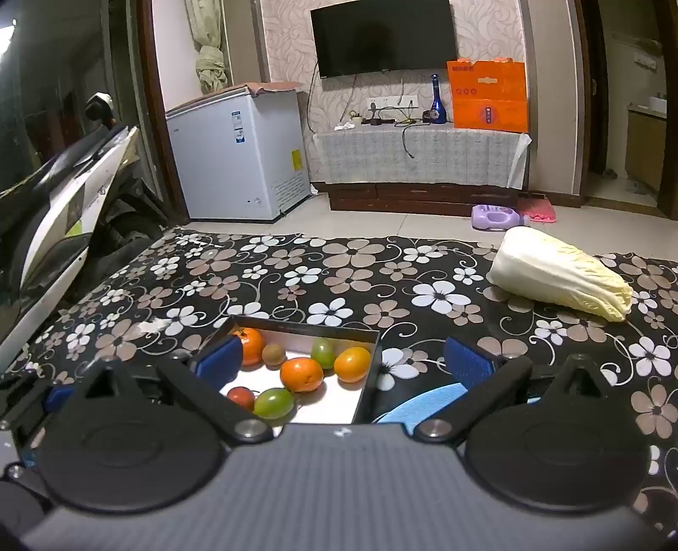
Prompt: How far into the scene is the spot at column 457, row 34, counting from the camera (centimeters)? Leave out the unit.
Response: 152.7

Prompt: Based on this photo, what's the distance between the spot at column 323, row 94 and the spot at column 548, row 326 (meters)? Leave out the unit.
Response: 2.186

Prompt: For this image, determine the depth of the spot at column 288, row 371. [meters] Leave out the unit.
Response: 0.270

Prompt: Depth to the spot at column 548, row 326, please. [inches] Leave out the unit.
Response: 12.3

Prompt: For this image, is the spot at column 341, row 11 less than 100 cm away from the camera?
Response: nope

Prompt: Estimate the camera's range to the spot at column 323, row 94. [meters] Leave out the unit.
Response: 2.046

